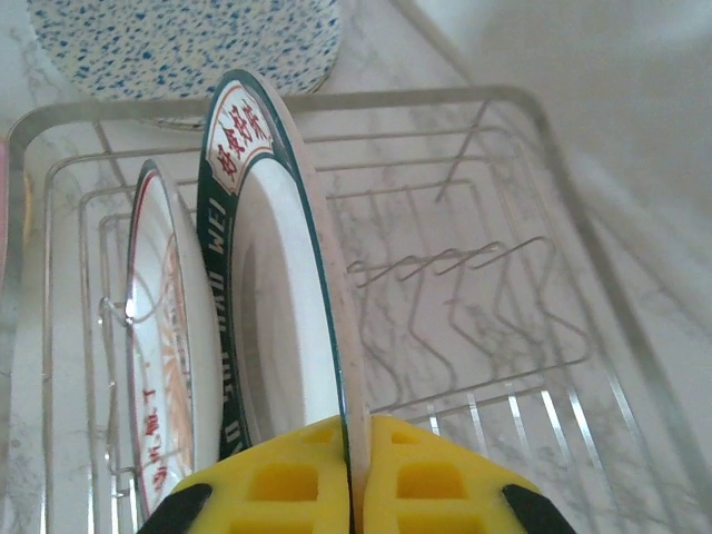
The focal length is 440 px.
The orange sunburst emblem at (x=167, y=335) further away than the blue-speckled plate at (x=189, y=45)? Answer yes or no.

no

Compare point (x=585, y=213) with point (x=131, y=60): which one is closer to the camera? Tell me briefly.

Closer: point (x=131, y=60)

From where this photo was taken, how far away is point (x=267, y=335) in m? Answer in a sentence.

That's 0.170 m.

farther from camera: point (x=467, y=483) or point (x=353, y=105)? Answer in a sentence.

I think point (x=353, y=105).

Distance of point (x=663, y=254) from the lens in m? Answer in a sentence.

It's 0.377 m away.

